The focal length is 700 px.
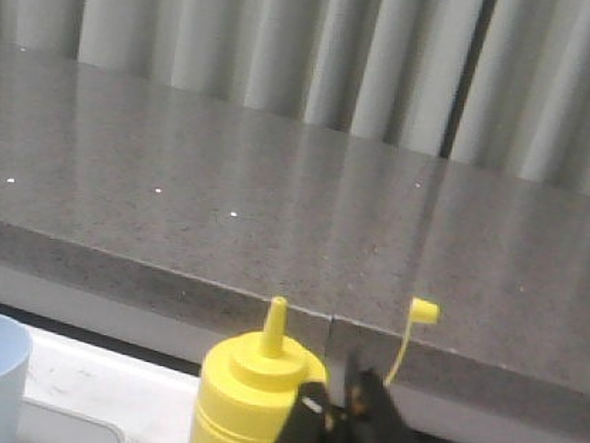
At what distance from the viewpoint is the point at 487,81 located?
1.076 m

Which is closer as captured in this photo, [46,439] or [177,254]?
[46,439]

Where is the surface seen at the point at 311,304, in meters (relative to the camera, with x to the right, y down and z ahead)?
(0.013, 0.067, 0.560)

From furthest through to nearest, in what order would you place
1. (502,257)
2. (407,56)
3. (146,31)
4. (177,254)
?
(146,31) > (407,56) > (502,257) > (177,254)

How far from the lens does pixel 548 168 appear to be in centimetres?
108.6

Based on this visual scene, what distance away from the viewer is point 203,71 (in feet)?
3.823

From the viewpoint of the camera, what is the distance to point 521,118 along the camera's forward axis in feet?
3.603

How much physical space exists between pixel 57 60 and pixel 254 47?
0.329 metres

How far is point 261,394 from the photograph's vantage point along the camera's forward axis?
1.045 ft

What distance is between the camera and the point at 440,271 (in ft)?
2.184

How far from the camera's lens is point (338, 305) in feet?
1.854

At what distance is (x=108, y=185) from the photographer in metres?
0.721

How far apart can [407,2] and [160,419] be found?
0.764 metres

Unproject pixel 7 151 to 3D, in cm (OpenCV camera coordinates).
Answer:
(-30.0, -7.3, 75.5)

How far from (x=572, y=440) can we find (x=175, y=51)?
34.85 inches

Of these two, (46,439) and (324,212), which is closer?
(46,439)

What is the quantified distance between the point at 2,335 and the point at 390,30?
0.844 m

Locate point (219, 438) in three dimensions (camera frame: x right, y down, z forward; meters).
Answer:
(-0.035, 0.100, 0.322)

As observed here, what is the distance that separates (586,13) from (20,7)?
2.906 feet

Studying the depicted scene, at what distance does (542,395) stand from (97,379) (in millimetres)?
353

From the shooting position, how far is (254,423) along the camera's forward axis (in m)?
0.313

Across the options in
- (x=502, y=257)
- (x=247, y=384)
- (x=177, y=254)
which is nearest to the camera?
(x=247, y=384)

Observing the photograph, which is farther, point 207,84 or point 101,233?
point 207,84
